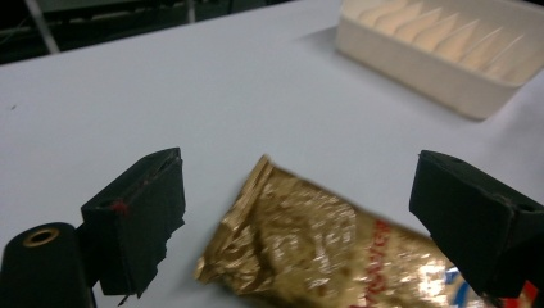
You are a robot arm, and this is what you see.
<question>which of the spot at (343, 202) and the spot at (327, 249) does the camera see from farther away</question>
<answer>the spot at (343, 202)</answer>
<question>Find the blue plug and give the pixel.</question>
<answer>no blue plug in this image</answer>
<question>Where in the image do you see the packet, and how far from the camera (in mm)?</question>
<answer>(308, 256), 153 mm</answer>
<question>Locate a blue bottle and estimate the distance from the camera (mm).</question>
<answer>not found</answer>
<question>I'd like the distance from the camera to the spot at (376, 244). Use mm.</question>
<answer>roughly 159 mm</answer>
